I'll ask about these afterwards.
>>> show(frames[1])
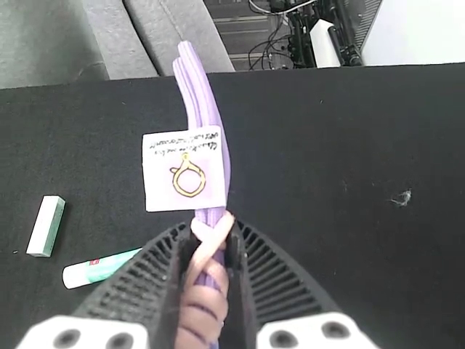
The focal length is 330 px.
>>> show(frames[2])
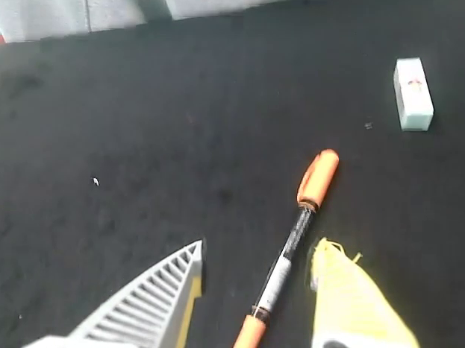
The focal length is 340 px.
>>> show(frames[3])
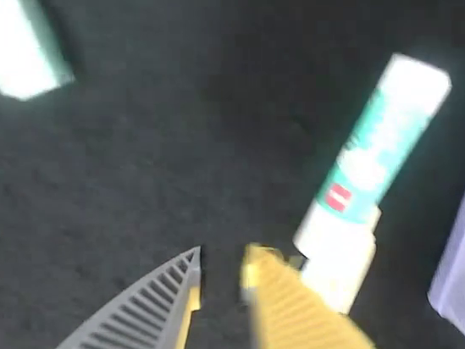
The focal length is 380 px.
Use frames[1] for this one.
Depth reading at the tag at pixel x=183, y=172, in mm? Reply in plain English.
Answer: The tag at pixel x=183, y=172 is at a depth of 131 millimetres.
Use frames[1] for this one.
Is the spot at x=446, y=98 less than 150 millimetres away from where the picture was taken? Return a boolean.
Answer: false
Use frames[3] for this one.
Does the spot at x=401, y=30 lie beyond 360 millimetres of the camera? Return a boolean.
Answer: false
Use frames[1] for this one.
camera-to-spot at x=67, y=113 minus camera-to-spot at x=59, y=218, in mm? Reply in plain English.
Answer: Seen from the camera, the spot at x=67, y=113 lies further off than the spot at x=59, y=218 by about 55 millimetres.
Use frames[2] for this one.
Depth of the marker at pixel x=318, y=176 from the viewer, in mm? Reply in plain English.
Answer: In camera coordinates, the marker at pixel x=318, y=176 has a depth of 219 millimetres.
